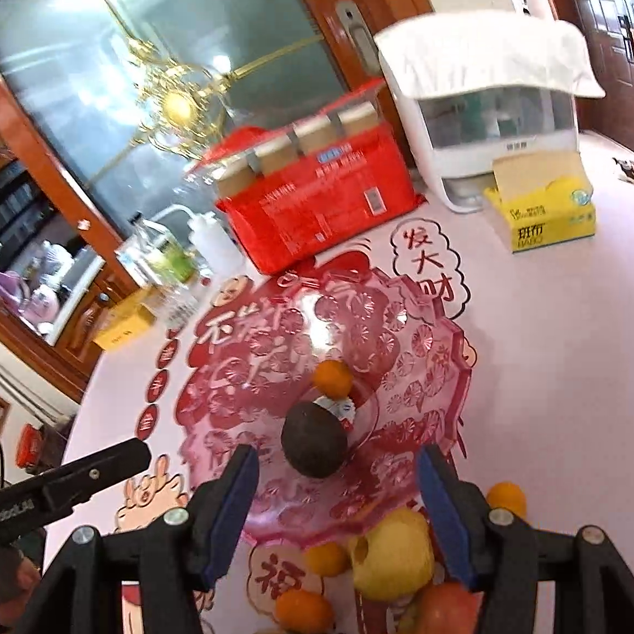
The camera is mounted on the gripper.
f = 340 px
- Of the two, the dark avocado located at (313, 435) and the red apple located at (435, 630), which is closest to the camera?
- The red apple.
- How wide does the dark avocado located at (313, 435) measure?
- ~60 mm.
